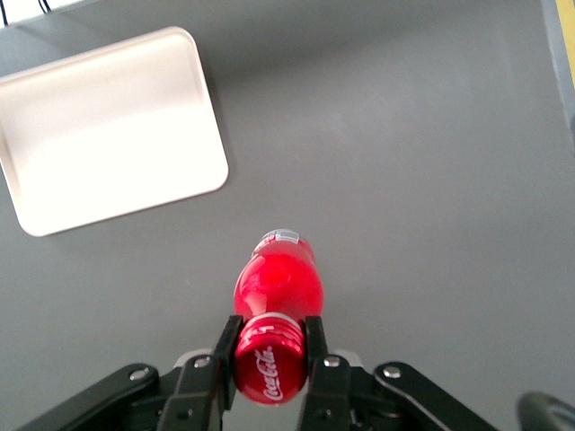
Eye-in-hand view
Q1. The spot at pixel (75, 33) — depth?
A1. 56.7 cm

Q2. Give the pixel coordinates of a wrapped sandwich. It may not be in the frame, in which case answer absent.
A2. absent

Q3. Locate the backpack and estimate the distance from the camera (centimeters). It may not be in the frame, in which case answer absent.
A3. absent

Q4. I'm checking: the spot at pixel (495, 331) further than 40 cm from the camera?
A4. yes

